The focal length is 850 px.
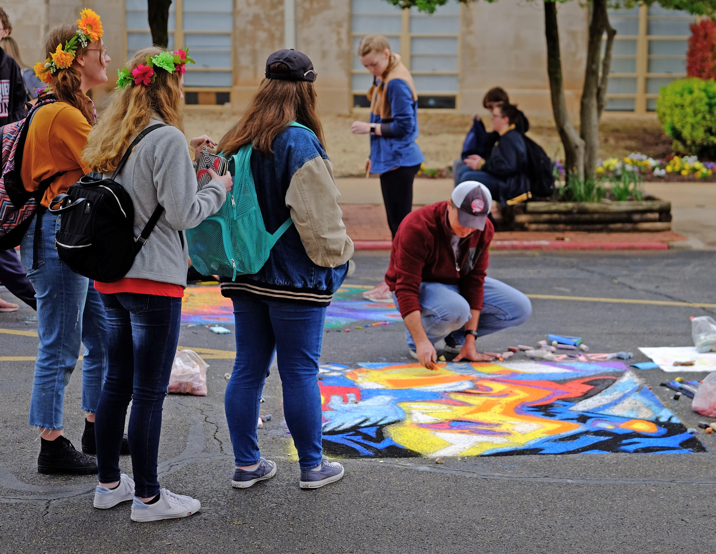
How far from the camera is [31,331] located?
6145mm

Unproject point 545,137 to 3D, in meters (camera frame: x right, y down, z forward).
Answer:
(3.95, -2.93, 17.88)

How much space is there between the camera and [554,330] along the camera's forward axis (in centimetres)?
660

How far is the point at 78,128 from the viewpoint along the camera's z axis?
353cm

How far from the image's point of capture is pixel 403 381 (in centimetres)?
527

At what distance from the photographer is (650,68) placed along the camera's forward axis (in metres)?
19.1

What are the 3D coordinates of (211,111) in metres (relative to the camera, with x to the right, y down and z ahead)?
(-3.12, -3.53, 18.09)

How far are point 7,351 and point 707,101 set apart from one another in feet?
48.5

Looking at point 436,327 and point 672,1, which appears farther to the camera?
point 672,1

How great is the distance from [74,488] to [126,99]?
1675mm

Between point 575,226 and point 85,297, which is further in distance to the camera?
point 575,226

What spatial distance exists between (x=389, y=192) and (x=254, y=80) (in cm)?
1130

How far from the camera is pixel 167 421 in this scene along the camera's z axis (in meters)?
4.46

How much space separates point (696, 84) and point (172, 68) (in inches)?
618

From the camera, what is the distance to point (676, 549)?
3197 millimetres

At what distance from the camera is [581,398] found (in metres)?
4.95

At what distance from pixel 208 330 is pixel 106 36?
13284 mm

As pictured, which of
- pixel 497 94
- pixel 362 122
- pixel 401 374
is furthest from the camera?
pixel 497 94

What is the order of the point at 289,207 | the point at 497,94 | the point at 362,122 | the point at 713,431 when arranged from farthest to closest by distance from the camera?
the point at 497,94, the point at 362,122, the point at 713,431, the point at 289,207

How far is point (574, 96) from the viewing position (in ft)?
58.7

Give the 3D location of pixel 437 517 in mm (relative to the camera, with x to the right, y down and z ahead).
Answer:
(324, 976, 3447)

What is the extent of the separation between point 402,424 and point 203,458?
110cm
